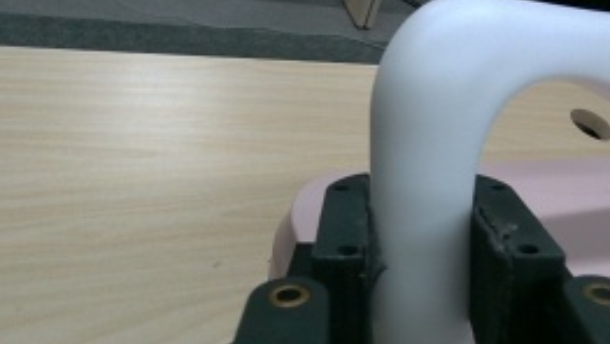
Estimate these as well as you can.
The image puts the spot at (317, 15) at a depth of 171.3 cm.
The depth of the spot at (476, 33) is 8.1 cm.
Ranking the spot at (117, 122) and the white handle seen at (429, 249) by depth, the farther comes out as the spot at (117, 122).
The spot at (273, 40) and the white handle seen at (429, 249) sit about 151.9 cm from each other.
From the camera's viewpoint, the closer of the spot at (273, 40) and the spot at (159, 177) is the spot at (159, 177).
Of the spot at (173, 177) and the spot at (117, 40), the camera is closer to the spot at (173, 177).
